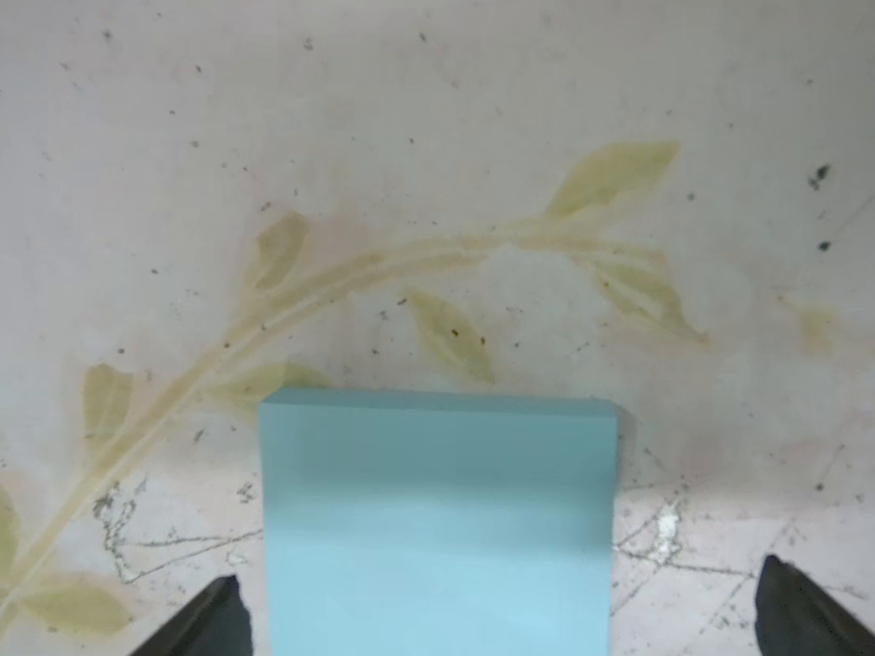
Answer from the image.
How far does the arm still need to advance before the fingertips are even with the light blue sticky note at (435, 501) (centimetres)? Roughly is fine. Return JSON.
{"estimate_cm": 2}

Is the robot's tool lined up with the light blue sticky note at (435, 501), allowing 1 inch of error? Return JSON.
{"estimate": true}

